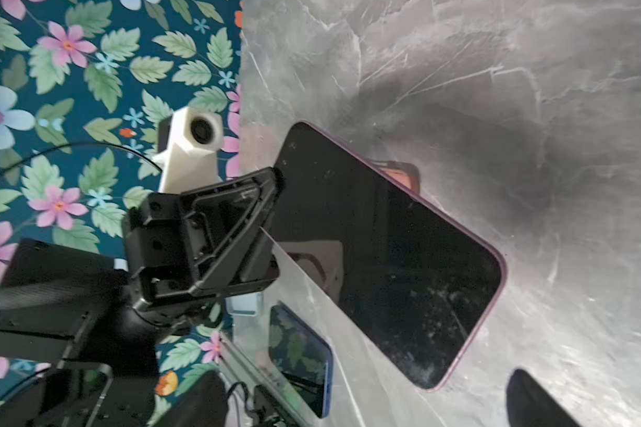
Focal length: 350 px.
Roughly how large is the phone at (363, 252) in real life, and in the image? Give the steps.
Physical size ≈ 13.2 cm
Endpoints: (280, 193), (476, 331)
Apparent size = √((476 − 280)² + (331 − 193)²) = 240 px
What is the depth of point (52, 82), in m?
0.570
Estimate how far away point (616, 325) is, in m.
0.170
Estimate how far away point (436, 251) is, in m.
0.159
